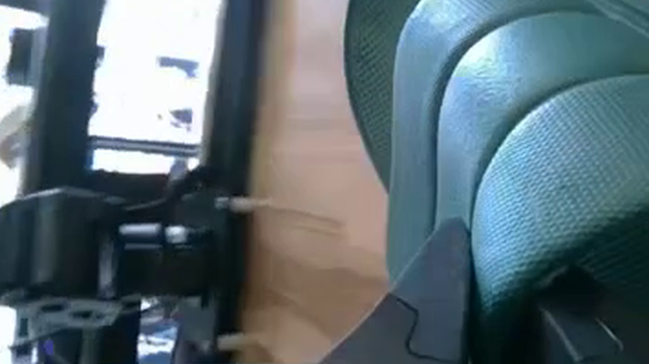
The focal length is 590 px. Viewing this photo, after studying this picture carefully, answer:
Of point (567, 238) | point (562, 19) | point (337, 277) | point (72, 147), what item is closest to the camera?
point (567, 238)

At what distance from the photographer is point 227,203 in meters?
0.491

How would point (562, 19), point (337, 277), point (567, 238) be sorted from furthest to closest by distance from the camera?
point (337, 277) → point (562, 19) → point (567, 238)

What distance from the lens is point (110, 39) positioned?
0.811m

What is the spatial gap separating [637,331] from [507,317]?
0.064 ft

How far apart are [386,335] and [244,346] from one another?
44.6 centimetres

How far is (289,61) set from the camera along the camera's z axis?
1.506 feet

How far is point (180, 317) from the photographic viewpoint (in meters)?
0.545

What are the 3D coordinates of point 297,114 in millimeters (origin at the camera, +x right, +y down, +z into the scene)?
(-18, -50, 439)

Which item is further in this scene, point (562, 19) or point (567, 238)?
point (562, 19)

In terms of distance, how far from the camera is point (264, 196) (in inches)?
18.97

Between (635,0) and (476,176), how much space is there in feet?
0.172

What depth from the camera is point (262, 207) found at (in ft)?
1.586

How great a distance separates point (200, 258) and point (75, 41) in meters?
0.408

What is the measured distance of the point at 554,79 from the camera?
0.090m

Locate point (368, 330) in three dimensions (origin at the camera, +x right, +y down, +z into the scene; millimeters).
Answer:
(5, 16, 67)

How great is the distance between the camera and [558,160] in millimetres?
78

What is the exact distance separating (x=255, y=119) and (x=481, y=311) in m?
0.445

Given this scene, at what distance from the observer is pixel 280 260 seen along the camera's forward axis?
0.439m

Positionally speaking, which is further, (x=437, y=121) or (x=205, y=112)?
(x=205, y=112)

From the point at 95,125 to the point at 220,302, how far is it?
15.67 inches

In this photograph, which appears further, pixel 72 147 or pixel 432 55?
pixel 72 147

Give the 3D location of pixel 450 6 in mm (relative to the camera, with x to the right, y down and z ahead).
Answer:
(27, -37, 122)
